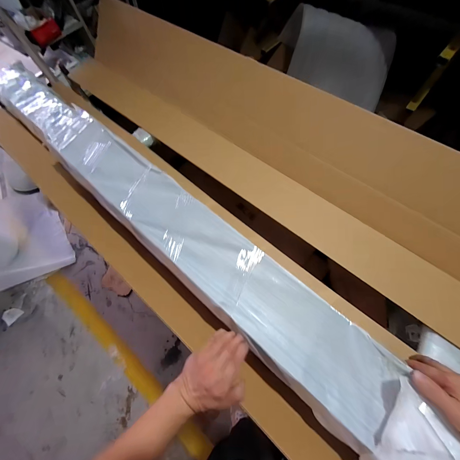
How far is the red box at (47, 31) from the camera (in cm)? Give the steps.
Opposite edges: (35, 41), (58, 25)
Actual span ~ 14.3 cm
Apparent span = sqrt((58 - 35)**2 + (41 - 25)**2) = 28 px
Focal length ~ 230 px
Depth = focal length * actual span / apparent span = 230 * 14.3 / 28 = 117.5 cm
